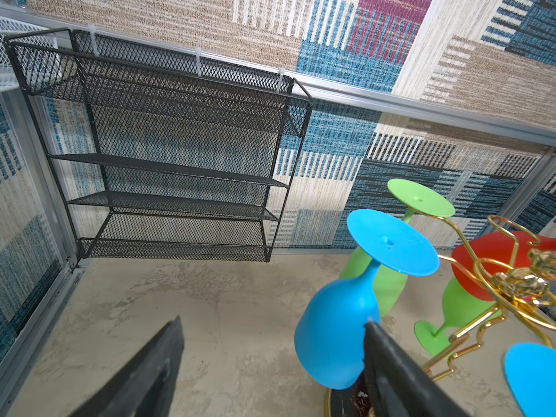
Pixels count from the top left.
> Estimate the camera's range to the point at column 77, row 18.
32.1 centimeters
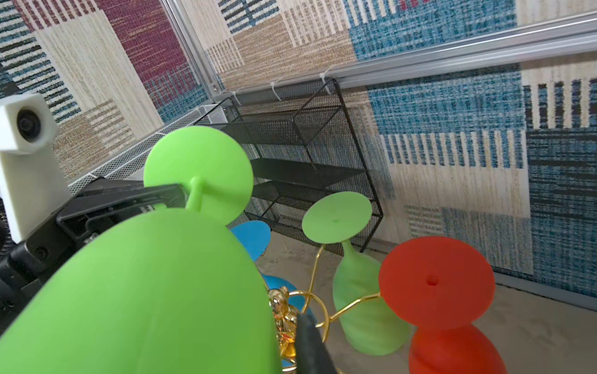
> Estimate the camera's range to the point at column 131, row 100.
65.0 centimeters
